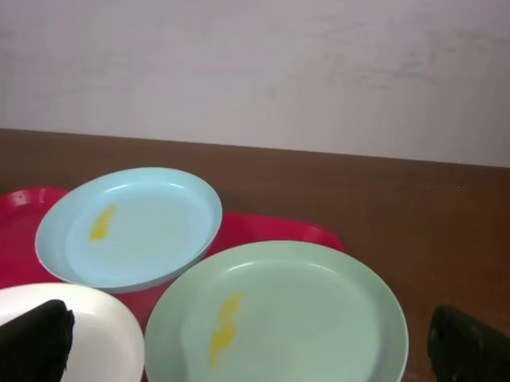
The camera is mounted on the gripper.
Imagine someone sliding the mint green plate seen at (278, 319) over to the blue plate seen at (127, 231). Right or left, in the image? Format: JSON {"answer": "left"}
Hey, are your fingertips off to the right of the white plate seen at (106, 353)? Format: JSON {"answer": true}
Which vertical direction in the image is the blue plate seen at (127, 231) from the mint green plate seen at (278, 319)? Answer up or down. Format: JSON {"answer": "up"}
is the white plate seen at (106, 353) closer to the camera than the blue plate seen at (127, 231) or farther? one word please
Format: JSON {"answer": "closer"}
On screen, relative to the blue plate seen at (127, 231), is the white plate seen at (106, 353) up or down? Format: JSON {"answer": "down"}
